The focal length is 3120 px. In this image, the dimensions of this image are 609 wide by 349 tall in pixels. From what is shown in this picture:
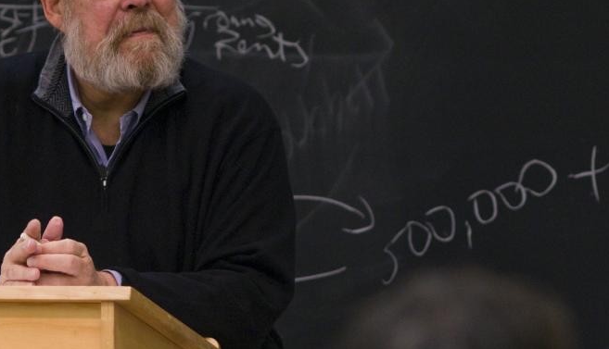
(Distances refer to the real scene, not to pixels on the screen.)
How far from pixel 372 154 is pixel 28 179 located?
2865 millimetres

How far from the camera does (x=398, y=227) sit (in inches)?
341

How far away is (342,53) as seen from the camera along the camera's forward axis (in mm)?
8741

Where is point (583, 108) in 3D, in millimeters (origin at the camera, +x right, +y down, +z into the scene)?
(771, -182, 8617)

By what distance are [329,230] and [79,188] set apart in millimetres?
2879

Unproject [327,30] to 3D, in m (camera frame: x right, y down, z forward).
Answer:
(0.07, -0.41, 8.77)

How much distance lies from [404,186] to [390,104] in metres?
0.24

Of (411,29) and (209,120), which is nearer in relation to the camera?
(209,120)

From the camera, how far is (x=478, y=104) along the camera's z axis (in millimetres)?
8656

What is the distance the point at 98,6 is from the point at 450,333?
4.41 metres

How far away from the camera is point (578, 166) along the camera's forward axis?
8.59 m

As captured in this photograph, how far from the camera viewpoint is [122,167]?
19.4 ft

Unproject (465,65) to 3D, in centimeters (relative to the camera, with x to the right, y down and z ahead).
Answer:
(45, -30, 867)

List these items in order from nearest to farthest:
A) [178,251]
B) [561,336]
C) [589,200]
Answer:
[561,336] < [178,251] < [589,200]

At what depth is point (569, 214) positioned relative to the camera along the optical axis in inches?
338

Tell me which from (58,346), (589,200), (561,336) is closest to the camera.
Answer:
(561,336)

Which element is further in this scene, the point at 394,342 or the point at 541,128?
the point at 541,128

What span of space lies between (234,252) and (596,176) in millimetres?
3084

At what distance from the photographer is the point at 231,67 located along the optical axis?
8795 millimetres

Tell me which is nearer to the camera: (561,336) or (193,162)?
(561,336)

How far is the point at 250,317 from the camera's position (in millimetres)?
5486

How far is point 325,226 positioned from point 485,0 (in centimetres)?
77

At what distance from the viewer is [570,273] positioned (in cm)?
857
